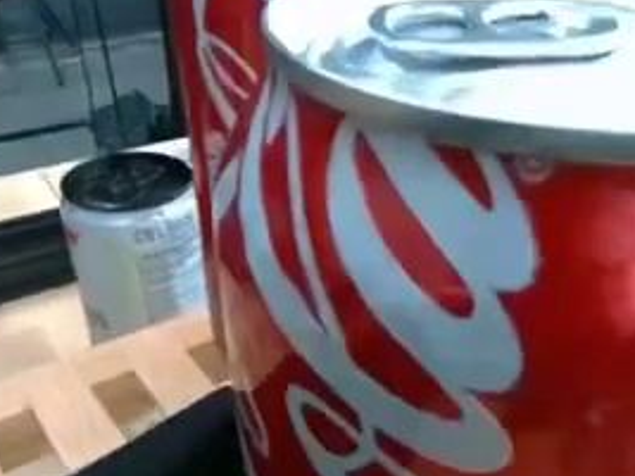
Q1. Looking at this photo, is pixel (407, 258) or pixel (46, 105) farther from where the picture was taken?
a: pixel (46, 105) b: pixel (407, 258)
A1. a

Q2. Measure the straight-line distance from pixel (267, 412) to the cola can at (519, 310).
a: 1.8 in b: 1.2 in
A2. b

Q3. Say the depth of the cola can at (519, 310).
a: 2.3 in b: 1.3 in
A3. a

Q4. Estimate the camera's range to pixel (317, 296).
a: 2.6 in b: 0.6 in c: 1.6 in d: 1.0 in
A4. a

Q5. Out of pixel (526, 322) and pixel (388, 5), which is closer in?
a: pixel (388, 5) b: pixel (526, 322)
A5. b

Q6. camera to pixel (267, 412) distance pls
a: 3.1 in b: 1.4 in
A6. a

Q7. Can you tell how far pixel (522, 358) is from the camera?
a: 3.8 in b: 6.0 in c: 2.3 in
A7. c

Q8. how far is it pixel (407, 258) to pixel (46, 105)
a: 124.2 in b: 268.7 in
A8. a

